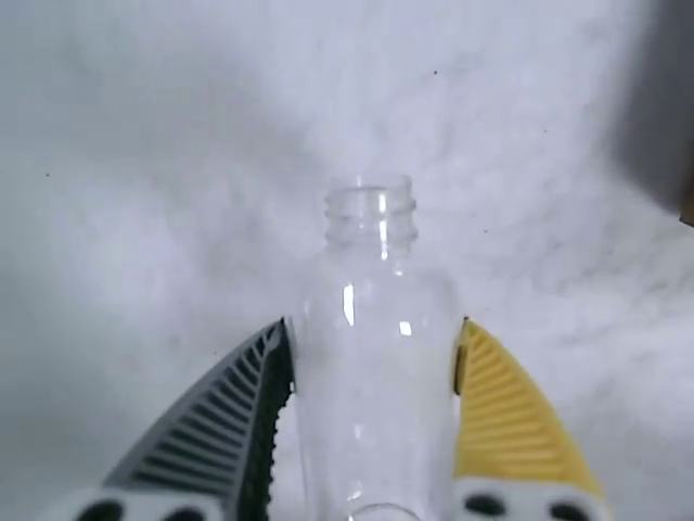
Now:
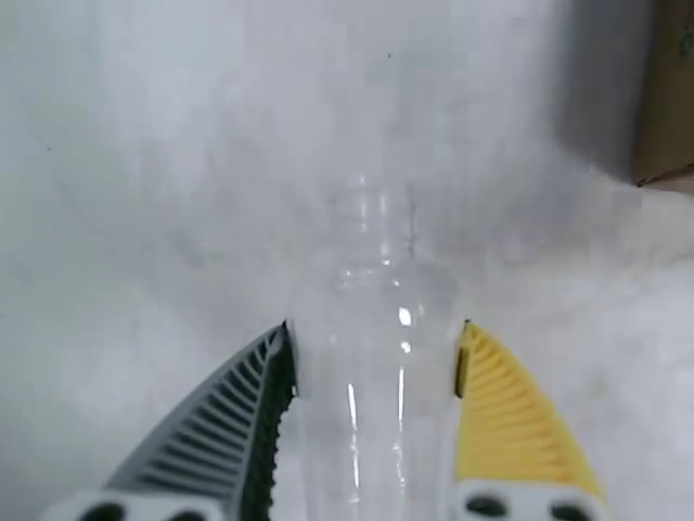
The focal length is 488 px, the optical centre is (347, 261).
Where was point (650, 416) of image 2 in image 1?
[648, 412]
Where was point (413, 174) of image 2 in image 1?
[458, 201]
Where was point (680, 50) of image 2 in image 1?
out of view
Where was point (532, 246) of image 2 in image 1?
[571, 273]
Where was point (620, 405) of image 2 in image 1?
[624, 404]
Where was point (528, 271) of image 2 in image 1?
[562, 296]
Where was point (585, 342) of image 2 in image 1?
[604, 356]
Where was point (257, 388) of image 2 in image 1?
on the gripper
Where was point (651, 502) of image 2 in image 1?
[633, 472]
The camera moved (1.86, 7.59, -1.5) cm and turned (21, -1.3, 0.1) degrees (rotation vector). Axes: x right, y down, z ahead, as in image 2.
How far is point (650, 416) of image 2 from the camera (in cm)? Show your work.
In image 1: (648, 412)
Lens distortion: small
Without the rotation = (648, 412) rotated by (-21, 1.3, -0.1) degrees = (732, 649)
Parallax in y = 649 - 416 = 233 px
Pixels from centre = 649 - 261 = 388 px
Depth = (focal length * move down - pixels from centre * move ahead) / parallax = (488 * 7.59 - 388 * (-1.5)) / 233 = (3703.92 - (-582)) / 233 = 4285.92 / 233 = 18.4 cm
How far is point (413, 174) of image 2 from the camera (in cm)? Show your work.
In image 1: (458, 201)
Lens distortion: small
Without the rotation = (458, 201) rotated by (-21, 1.3, -0.1) degrees = (473, 383)
Parallax in y = 383 - 174 = 209 px
Pixels from centre = 383 - 261 = 122 px
Depth = (focal length * move down - pixels from centre * move ahead) / parallax = (488 * 7.59 - 122 * (-1.5)) / 209 = (3703.92 - (-183)) / 209 = 3886.92 / 209 = 18.6 cm
